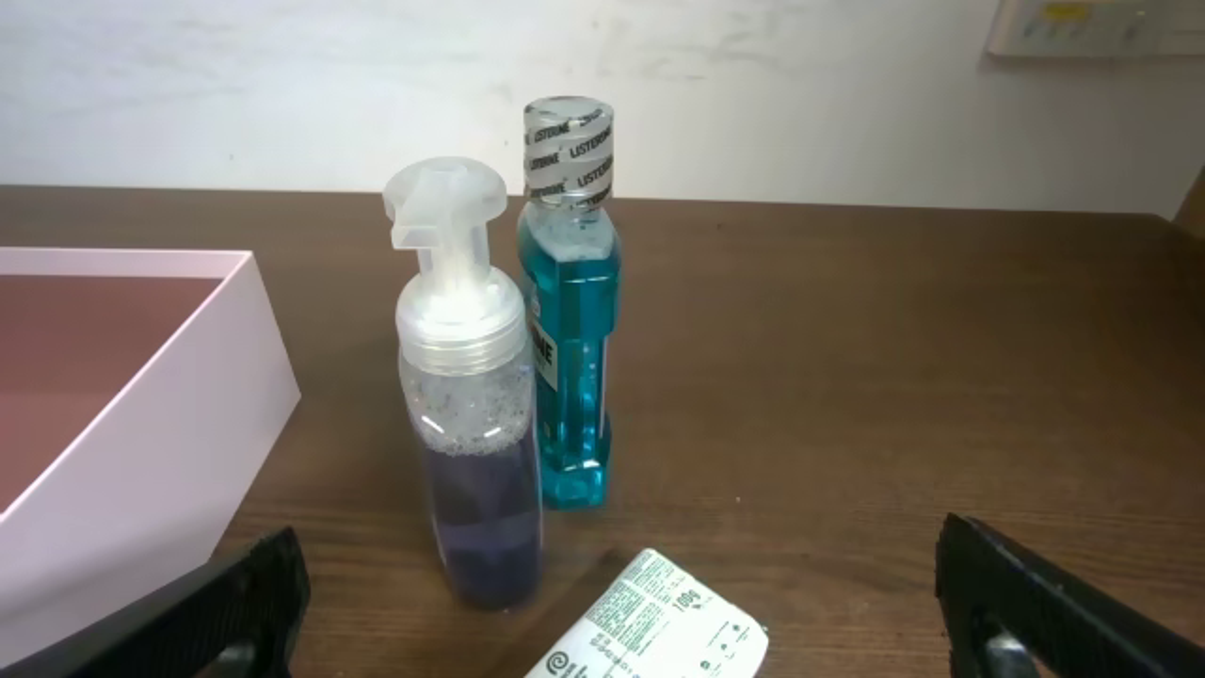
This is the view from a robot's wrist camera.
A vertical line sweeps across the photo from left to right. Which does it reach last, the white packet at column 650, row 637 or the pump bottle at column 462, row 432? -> the white packet
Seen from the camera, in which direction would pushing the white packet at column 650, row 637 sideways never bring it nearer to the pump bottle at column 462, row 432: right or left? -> right
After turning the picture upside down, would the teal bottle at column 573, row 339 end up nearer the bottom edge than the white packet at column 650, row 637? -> yes
